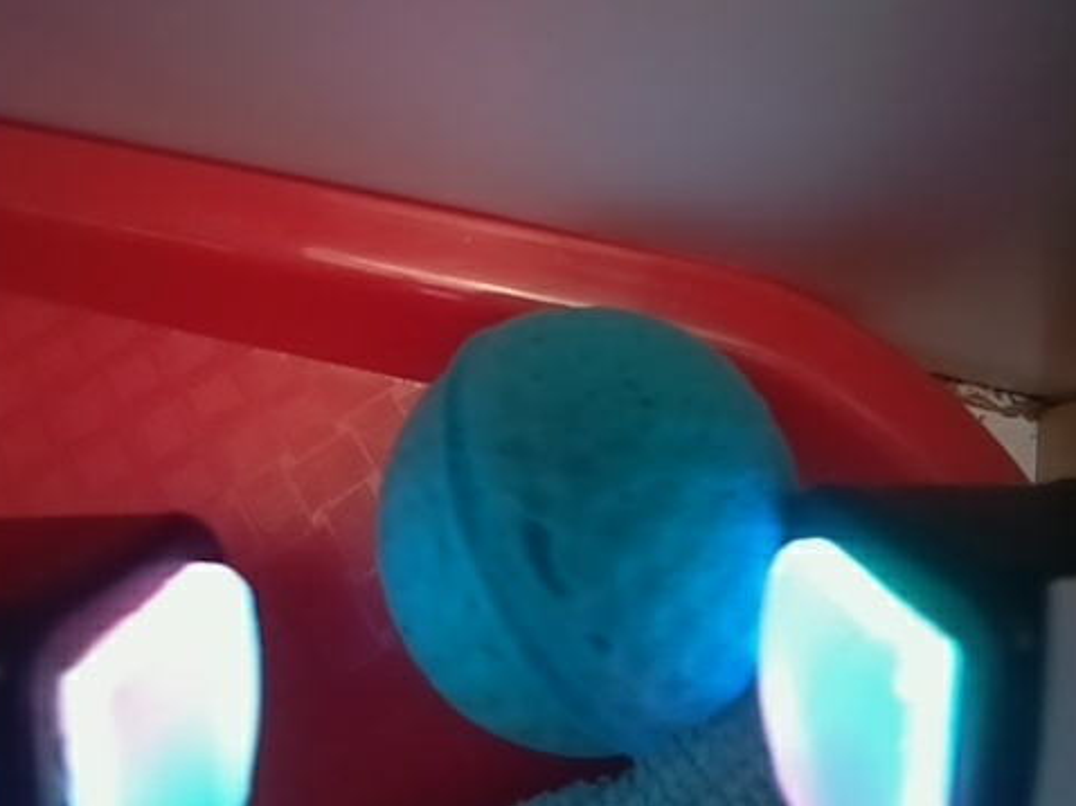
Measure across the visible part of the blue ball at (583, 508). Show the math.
True size ≈ 3.7 cm
Edges: (534, 746), (624, 314)
Apparent size = sqrt((624 - 534)^2 + (746 - 314)^2) = 441 px
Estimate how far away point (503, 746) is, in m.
0.085
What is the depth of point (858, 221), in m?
0.077
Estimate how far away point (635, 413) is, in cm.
6.0
